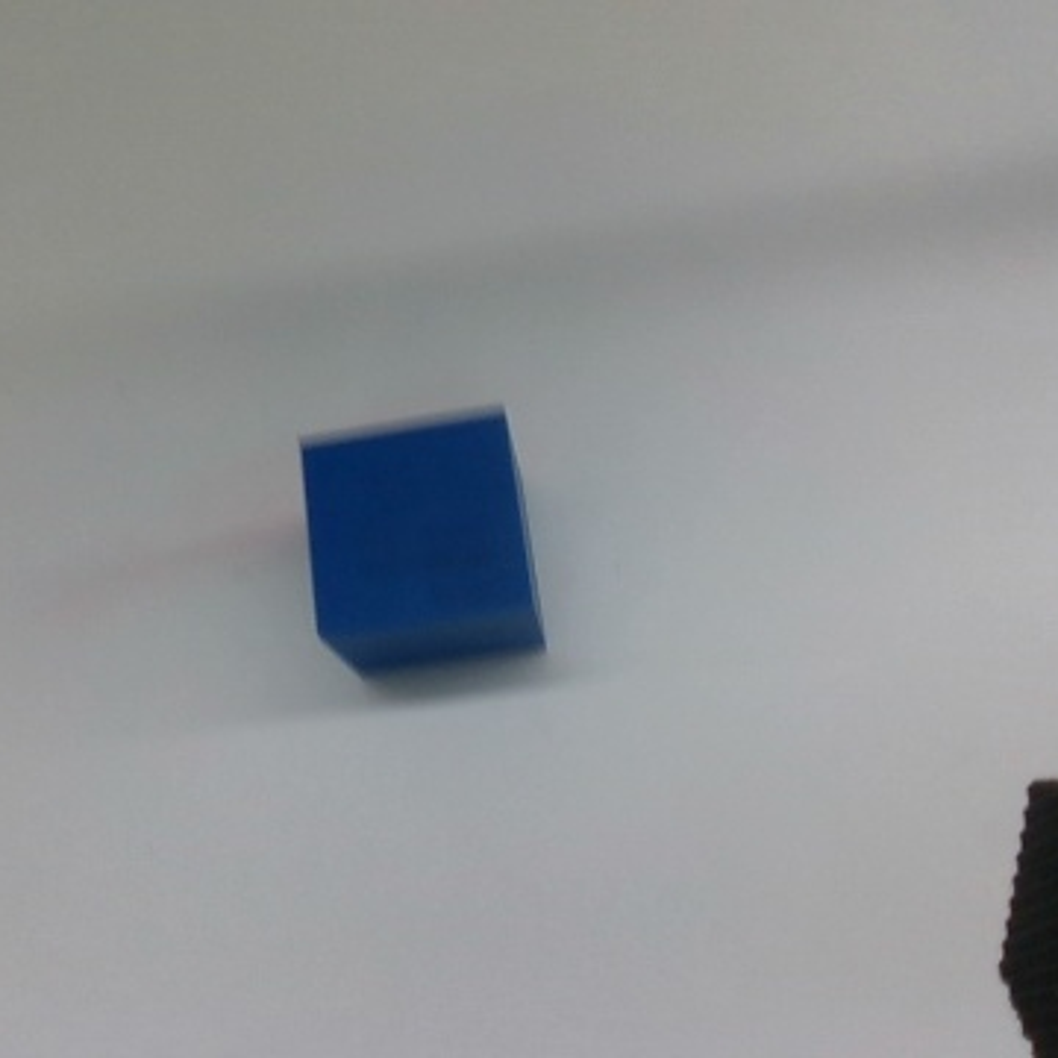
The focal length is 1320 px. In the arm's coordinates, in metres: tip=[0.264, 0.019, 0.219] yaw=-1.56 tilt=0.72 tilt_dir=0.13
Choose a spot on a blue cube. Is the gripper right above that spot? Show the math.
Blue cube: at (421, 545)
Where the gripper would land: (554, 985)
Error right in the picture ≈ -0.026 m
Error up in the picture ≈ 0.094 m
Picture right, in the arm's axes = (cos(yaw), sin(yaw)) = (cos(-1.56), sin(-1.56)) = (0.011, -1.000)
Picture up, in the arm's axes = (-sin(yaw), cos(yaw)) = (1.000, 0.011)
Move = error right * picture right + error up * picture up = -0.026 * (0.011, -1.000) + 0.094 * (1.000, 0.011) = (0.094, 0.027) m
New position = tip + move = (0.264, 0.019) + (0.094, 0.027) = (0.358, 0.046) m
Distance to move = sqrt(0.094^2 + 0.027^2) = 0.098 m
Lined up (within 0.02 m)? 0.098 >= 0.02, so no
